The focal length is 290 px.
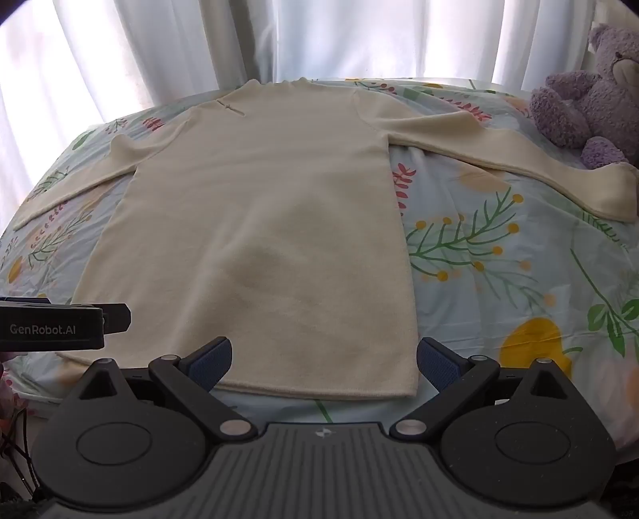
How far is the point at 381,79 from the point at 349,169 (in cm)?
41.0

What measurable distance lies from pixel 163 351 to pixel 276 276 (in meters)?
0.126

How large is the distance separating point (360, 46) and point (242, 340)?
63.8 cm

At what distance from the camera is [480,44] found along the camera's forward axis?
1.485 feet

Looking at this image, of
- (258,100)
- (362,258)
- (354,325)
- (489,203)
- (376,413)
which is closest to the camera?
(376,413)

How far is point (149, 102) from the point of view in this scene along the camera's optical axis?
59.3 cm

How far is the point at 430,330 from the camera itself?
233mm

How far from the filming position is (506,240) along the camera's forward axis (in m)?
0.268

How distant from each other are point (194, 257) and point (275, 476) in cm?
27.9

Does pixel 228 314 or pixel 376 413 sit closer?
pixel 376 413

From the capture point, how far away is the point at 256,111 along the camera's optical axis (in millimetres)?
467

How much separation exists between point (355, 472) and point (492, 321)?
0.231 meters

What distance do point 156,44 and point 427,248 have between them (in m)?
0.713

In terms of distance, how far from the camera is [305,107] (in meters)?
0.454

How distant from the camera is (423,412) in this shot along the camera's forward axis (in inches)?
2.42

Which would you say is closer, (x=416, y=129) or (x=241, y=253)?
(x=241, y=253)

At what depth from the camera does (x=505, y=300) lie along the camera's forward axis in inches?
9.24

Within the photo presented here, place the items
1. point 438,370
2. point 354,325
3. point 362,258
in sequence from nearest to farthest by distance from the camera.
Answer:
point 438,370 → point 354,325 → point 362,258

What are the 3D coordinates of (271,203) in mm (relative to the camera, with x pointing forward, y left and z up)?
(319, 56, 73)

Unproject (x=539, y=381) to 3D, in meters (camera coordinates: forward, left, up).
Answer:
(0.070, -0.067, -0.035)

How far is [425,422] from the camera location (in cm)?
5.8

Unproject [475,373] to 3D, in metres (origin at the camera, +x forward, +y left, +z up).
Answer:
(0.077, -0.045, -0.031)

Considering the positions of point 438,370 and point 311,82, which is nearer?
point 438,370
